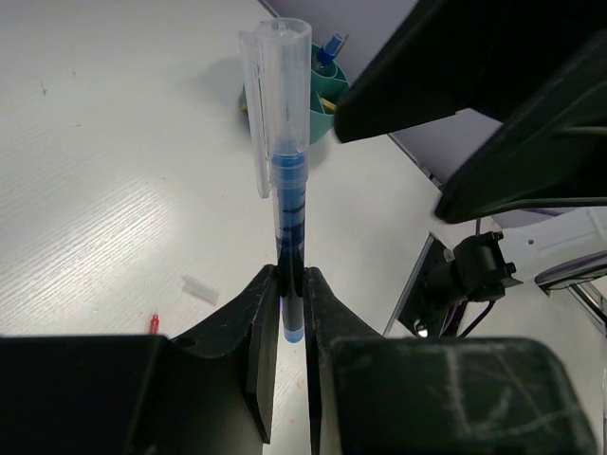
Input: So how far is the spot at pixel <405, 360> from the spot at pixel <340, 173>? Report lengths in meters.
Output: approx. 0.594m
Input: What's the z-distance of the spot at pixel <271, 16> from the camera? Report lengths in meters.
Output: approx. 0.709m
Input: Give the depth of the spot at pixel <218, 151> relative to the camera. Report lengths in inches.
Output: approx. 19.7in
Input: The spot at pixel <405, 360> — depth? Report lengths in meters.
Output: approx. 0.033m
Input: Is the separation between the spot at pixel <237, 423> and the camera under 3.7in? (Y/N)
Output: Y
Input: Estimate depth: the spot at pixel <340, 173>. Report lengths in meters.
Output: approx. 0.614m
